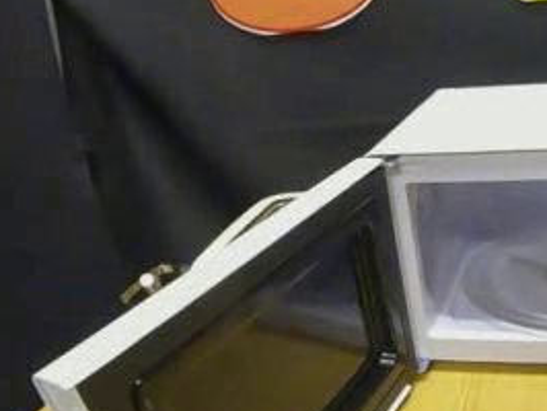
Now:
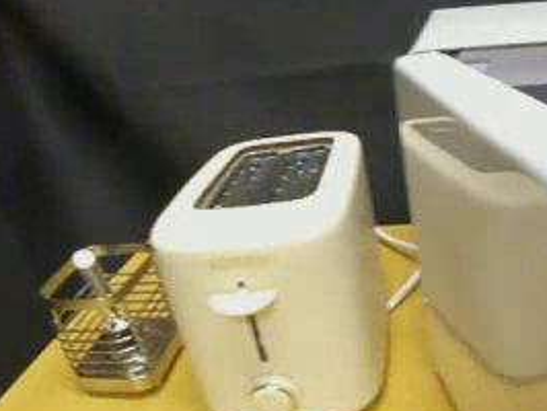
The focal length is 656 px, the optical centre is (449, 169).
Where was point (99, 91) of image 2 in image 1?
[186, 132]
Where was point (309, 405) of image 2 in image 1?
hidden
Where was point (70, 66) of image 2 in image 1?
[163, 111]
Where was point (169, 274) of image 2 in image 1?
hidden
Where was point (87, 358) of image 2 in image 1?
hidden
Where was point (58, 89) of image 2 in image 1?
[153, 128]
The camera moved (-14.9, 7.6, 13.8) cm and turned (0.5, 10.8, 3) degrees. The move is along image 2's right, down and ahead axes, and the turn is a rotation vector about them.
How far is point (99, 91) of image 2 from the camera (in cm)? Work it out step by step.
Match in image 1: (186, 132)
Lens distortion: too large to triangulate
Depth by eye ≈ 70.3 cm
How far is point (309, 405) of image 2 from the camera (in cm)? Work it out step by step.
Match in image 1: hidden, so can't triangulate
Depth by eye ≈ 38.7 cm
